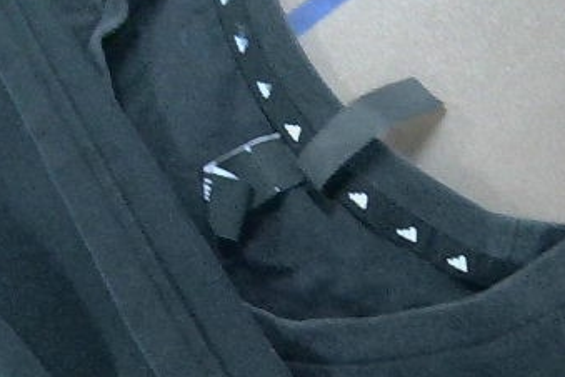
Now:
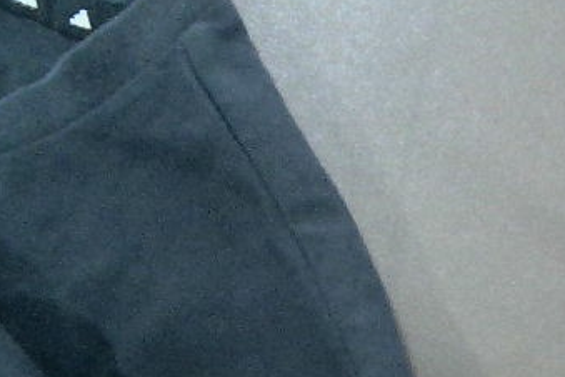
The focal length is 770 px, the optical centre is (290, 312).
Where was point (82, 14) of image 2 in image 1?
[461, 259]
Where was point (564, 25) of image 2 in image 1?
out of view
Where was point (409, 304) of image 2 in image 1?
out of view
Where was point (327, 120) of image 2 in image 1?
out of view
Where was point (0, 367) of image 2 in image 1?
out of view
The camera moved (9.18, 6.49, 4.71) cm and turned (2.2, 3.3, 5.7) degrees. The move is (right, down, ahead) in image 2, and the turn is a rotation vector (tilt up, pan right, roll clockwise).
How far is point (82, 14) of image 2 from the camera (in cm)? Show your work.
Match in image 1: (461, 259)
Lens distortion: small
Corrected for the turn = (461, 259) rotated by (-2.2, -3.3, -5.7) degrees = (410, 275)
Parallax in x = 410 - 82 = 328 px
Pixels from centre = 410 - 290 = 120 px
Depth = (focal length · move right - pixels from centre · move ahead) / parallax = (770 · 9.18 - 120 · 4.71) / 328 = (7068.6 - 565.2) / 328 = 6503.4 / 328 = 19.8 cm
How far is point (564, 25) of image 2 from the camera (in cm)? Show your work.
Match in image 1: out of view, so can't triangulate
Depth ≈ 17.5 cm
